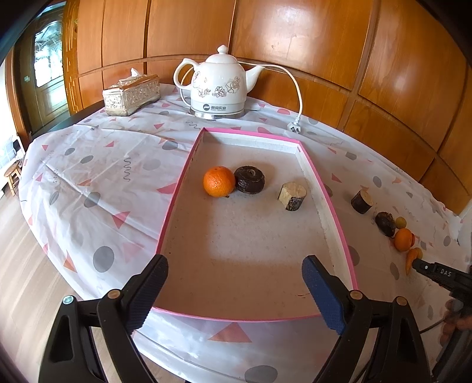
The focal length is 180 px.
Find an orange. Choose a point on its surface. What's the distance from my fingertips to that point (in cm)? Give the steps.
Where the fingertips would meet: pixel (234, 252), depth ≈ 13.1 cm
Orange: pixel (218, 180), depth ≈ 20.6 cm
Ahead = object depth − fingertip depth = 20.6 − 13.1 = 7.5 cm
Right of the fingertips ≈ -1.8 cm
Down from the fingertips ≈ -6.3 cm
Straight-line distance = √(ahead² + right² + down²) = √(7.5² + (-1.8)² + (-6.3)²) = 10.0 cm
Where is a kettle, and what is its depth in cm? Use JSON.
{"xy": [220, 84], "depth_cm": 34.8}
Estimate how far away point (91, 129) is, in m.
0.35
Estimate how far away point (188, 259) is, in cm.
16.8
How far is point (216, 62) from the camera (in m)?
0.33
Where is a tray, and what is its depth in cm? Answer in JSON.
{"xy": [235, 253], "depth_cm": 17.9}
